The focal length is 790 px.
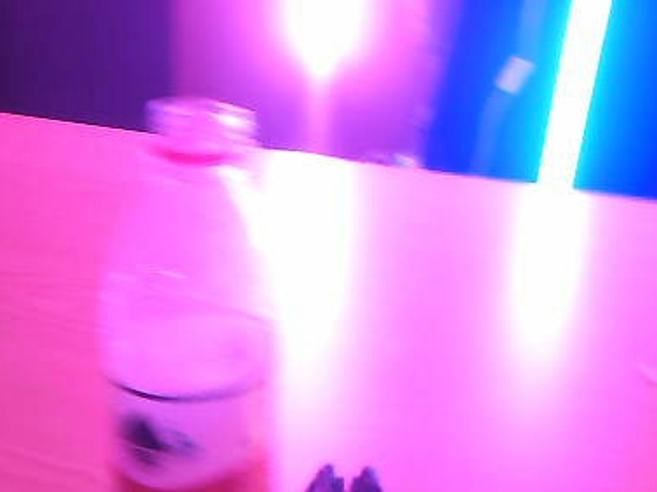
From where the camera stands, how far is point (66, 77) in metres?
1.915

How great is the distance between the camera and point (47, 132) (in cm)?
103.0

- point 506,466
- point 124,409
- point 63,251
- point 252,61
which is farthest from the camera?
point 252,61

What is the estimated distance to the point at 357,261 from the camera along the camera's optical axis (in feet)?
2.325

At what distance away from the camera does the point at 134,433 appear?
0.310 metres

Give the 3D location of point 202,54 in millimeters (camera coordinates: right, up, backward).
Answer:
(-263, 401, -1678)

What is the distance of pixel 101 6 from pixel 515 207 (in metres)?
1.292

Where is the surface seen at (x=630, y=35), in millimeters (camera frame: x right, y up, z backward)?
(499, 349, -1251)

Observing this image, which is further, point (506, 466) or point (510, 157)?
point (510, 157)

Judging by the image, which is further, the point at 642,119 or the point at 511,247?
the point at 642,119

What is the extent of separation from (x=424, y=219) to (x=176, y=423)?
536 mm

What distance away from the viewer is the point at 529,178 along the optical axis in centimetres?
137.7

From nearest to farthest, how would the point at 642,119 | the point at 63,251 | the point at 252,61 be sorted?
the point at 63,251, the point at 642,119, the point at 252,61

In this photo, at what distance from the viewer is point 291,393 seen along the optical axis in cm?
52.2

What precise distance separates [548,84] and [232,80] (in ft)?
2.283

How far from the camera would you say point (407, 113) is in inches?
62.21

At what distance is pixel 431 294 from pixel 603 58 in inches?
31.57

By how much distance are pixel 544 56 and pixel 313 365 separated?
92.3cm

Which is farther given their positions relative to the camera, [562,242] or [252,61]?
[252,61]

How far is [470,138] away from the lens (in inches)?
54.52

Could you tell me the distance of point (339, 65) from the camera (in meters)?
1.605

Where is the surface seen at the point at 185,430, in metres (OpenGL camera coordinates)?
(-0.052, -0.067, -0.304)

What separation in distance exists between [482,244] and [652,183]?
711 millimetres
